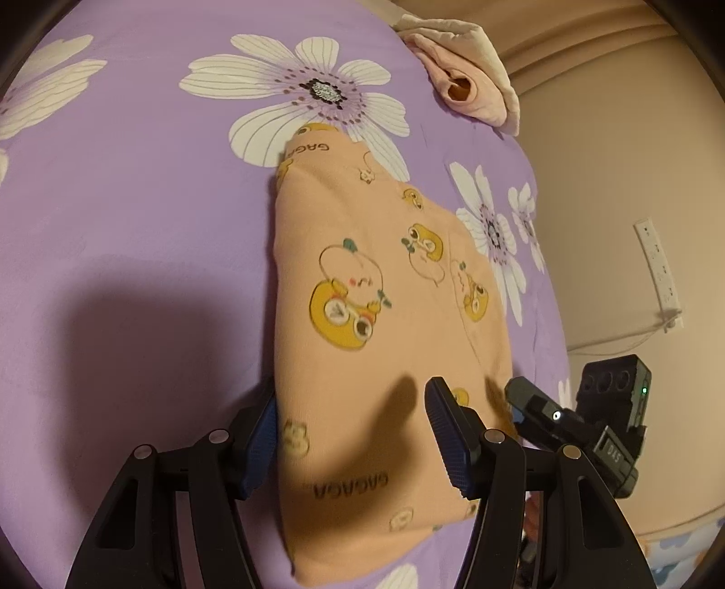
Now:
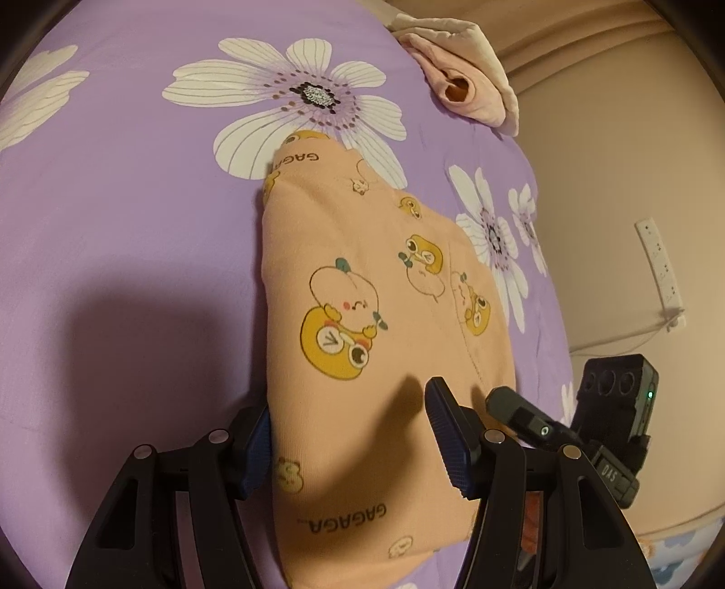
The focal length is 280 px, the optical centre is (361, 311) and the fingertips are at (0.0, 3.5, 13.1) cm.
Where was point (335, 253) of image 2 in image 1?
[342, 233]
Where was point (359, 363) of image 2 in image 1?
[363, 335]
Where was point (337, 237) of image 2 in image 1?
[345, 220]
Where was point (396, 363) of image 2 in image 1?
[398, 339]
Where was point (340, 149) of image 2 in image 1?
[348, 141]
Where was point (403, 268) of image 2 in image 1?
[405, 253]
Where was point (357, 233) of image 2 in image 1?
[363, 218]
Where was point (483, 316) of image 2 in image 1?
[481, 303]
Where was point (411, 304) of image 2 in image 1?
[413, 286]
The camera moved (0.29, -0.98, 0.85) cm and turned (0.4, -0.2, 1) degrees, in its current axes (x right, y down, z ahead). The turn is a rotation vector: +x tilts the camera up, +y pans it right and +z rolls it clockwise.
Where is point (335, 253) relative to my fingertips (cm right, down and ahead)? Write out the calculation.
Match in image 1: (342, 233)
Lens distortion: small
Corrected for the turn = (342, 233) rotated by (-0.4, 0.2, -1) degrees = (342, 235)
Disparity in y = 235 - 253 = -18 px
Pixels from centre = 235 - 311 = -76 px
Depth = (focal length * move down - pixels from centre * move ahead) / disparity = (280 * (-0.98) - (-76) * 0.85) / (-18) = (-274.4 - (-64.6)) / (-18) = -209.8 / (-18) = 11.7 cm
Right of the camera = (x - centre x) * depth / focal length = (335 - 361) * 11.7 / 280 = -1.1 cm
Down from the camera = (y - centre y) * depth / focal length = (253 - 311) * 11.7 / 280 = -2.4 cm
Offset = (right, down, depth) - fingertips = (-1.1, -2.4, 11.7) - (0.0, 3.5, 13.1) = (-1.1, -5.9, -1.4) cm
Would the fingertips close on that exact spot? no
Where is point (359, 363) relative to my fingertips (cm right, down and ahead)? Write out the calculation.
Match in image 1: (363, 335)
Lens distortion: small
Corrected for the turn = (363, 335) rotated by (-0.4, 0.2, -1) degrees = (364, 337)
Disparity in y = 337 - 363 = -26 px
Pixels from centre = 337 - 311 = 26 px
Depth = (focal length * move down - pixels from centre * move ahead) / disparity = (280 * (-0.98) - 26 * 0.85) / (-26) = (-274.4 - 22.1) / (-26) = -296.5 / (-26) = 11.4 cm
Right of the camera = (x - centre x) * depth / focal length = (359 - 361) * 11.4 / 280 = -0.1 cm
Down from the camera = (y - centre y) * depth / focal length = (363 - 311) * 11.4 / 280 = 2.1 cm
Offset = (right, down, depth) - fingertips = (-0.1, 2.1, 11.4) - (0.0, 3.5, 13.1) = (-0.1, -1.4, -1.7) cm
Would the fingertips close on that exact spot? maybe
